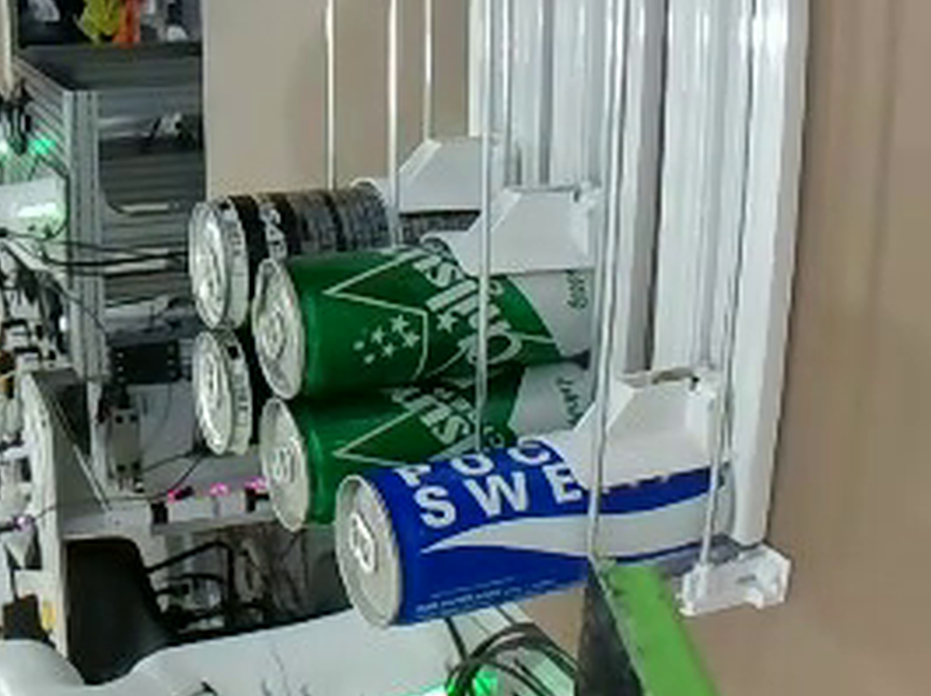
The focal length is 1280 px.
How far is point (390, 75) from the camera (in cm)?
69.0
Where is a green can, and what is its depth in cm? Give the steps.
Position in the image: (344, 320)
Endpoints: (417, 247), (431, 379)
Apparent size = √((431 - 417)² + (379 - 247)²) = 133 px
Physical size ≈ 5.0 cm
Depth = focal length · physical size / apparent size = 1280 · 5.0 / 133 = 48.1 cm
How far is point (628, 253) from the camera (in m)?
0.479
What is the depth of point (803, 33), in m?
0.380
